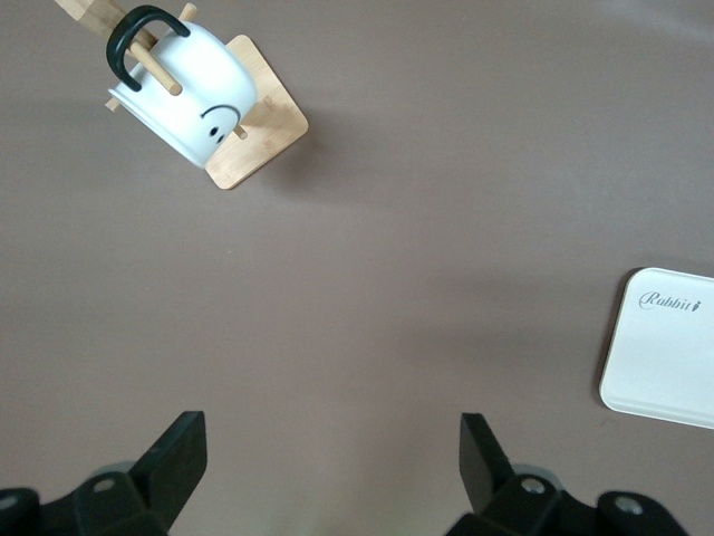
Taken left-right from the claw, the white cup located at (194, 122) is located 120 millimeters to the left.
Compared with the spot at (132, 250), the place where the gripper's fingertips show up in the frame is lower.
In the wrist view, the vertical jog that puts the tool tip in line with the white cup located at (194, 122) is 164 millimeters up.
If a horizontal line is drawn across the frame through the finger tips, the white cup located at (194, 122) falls above it.
